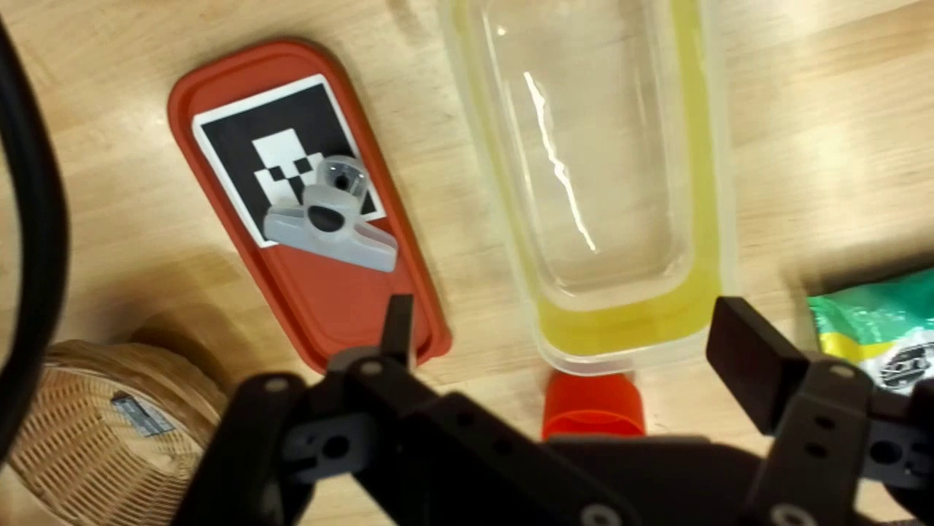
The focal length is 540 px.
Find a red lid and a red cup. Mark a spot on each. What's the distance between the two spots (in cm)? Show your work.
Red lid: at (339, 307), depth: about 39.3 cm
Red cup: at (592, 405), depth: about 35.7 cm
Difference in the image plane: about 18.8 cm
Depth difference = 39.3 - 35.7 = 3.6 cm
Straight-line distance = sqrt(difference in the image plane^2 + depth difference^2) = sqrt(18.8^2 + 3.6^2) = 19.1 cm
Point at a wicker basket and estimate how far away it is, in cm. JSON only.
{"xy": [110, 439], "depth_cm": 45.4}
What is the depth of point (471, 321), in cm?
39.2
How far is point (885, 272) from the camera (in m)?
0.344
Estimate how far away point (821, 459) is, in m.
0.084
